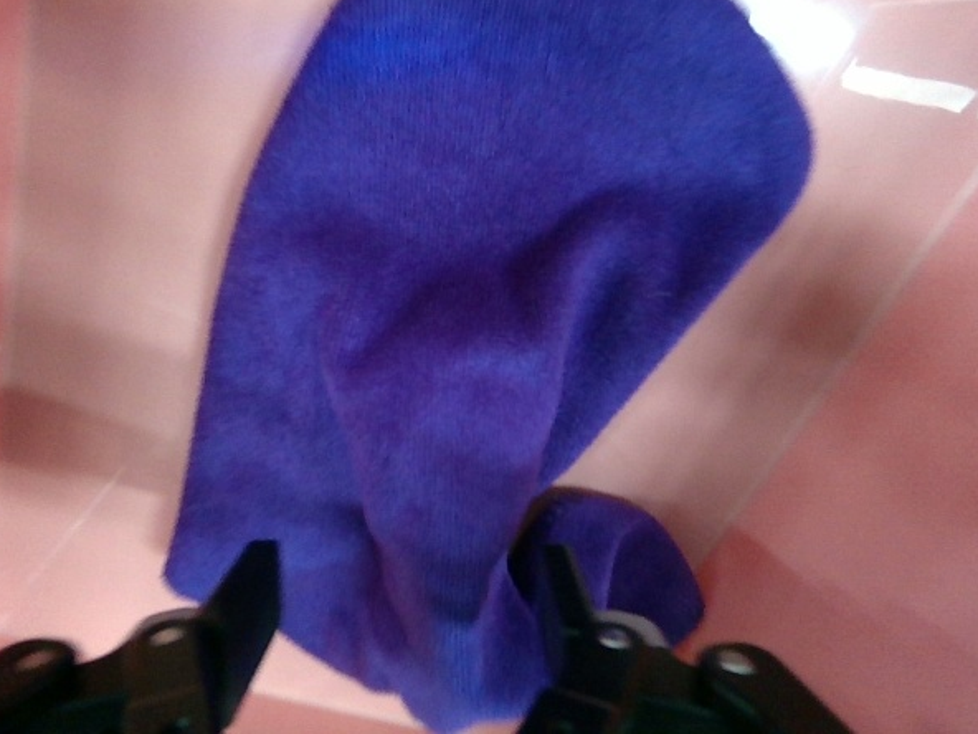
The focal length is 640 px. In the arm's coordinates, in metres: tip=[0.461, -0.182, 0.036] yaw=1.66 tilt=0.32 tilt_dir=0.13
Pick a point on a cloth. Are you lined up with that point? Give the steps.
Cloth: at (486, 271)
Spot straight below the gripper: (414, 572)
Gap right in the picture ≈ 0.020 m
Gap up in the picture ≈ 0.073 m
Picture right, in the arm's axes = (cos(yaw), sin(yaw)) = (cos(1.66), sin(1.66)) = (-0.089, 0.996)
Picture up, in the arm's axes = (-sin(yaw), cos(yaw)) = (-0.996, -0.089)
Move = gap right · picture right + gap up · picture up = 0.020 · (-0.089, 0.996) + 0.073 · (-0.996, -0.089) = (-0.074, 0.013) m
Goal = tip + move = (0.461, -0.182) + (-0.074, 0.013) = (0.387, -0.169) m
Length of the move = √((-0.074)² + 0.013²) = 0.075 m
Lined up (within 0.02 m)? 0.075 ≥ 0.02, so no
